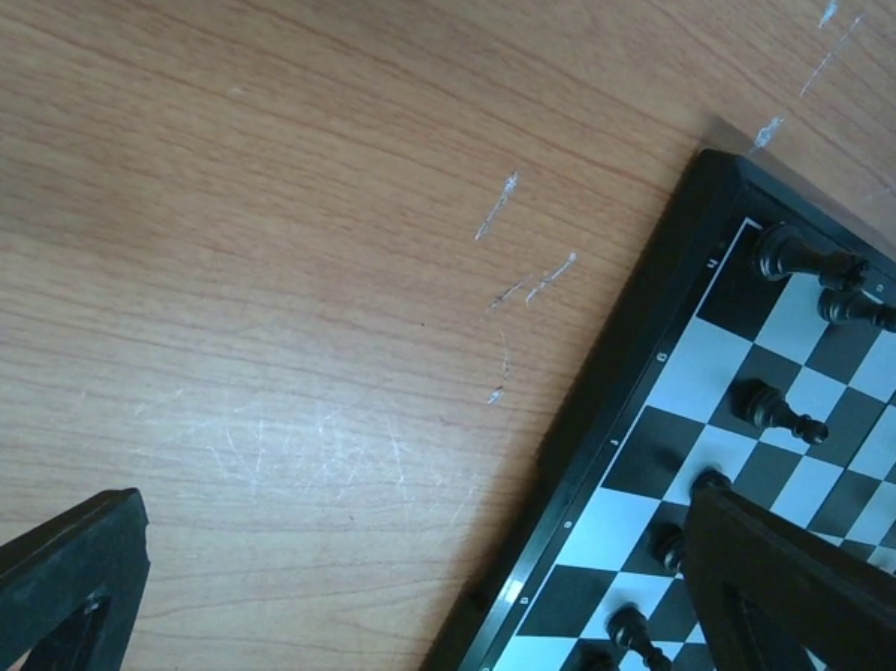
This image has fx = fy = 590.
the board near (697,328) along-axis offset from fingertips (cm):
9
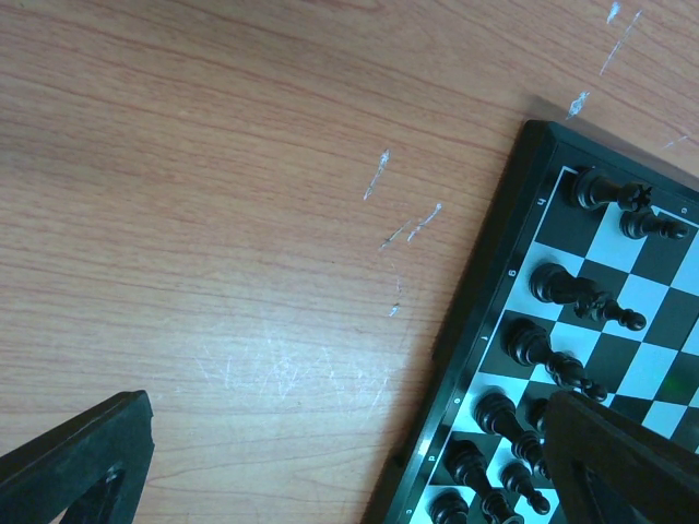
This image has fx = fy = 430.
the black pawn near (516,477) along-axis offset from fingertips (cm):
8
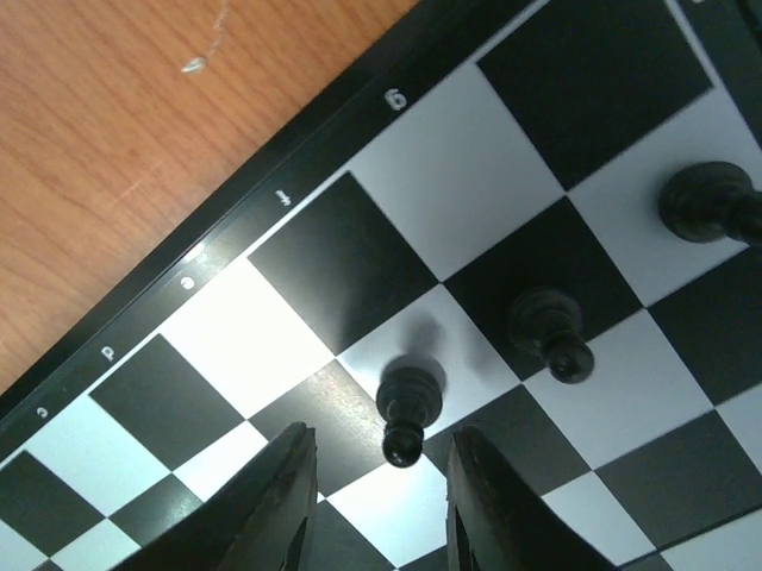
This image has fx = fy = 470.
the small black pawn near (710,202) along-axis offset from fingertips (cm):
1
